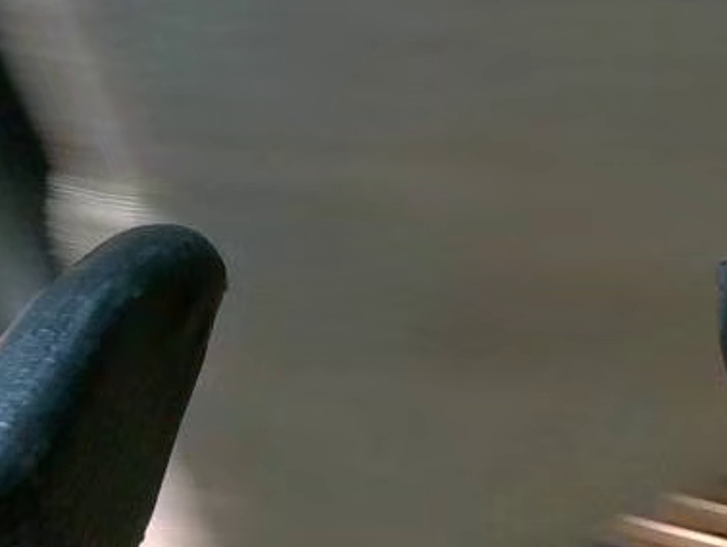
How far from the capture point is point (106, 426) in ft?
0.23

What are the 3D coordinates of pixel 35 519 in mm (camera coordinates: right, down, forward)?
(-25, 19, 63)

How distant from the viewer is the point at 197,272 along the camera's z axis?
93mm

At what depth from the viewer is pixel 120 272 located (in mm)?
80

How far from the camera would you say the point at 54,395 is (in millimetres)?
65

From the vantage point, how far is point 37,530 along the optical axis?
0.06 metres

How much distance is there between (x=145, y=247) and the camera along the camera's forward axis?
3.37 inches

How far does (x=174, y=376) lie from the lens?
88 mm

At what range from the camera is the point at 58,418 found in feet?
0.21

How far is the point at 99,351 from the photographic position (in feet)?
0.23

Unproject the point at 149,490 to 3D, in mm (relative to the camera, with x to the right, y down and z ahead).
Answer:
(-22, 22, 84)
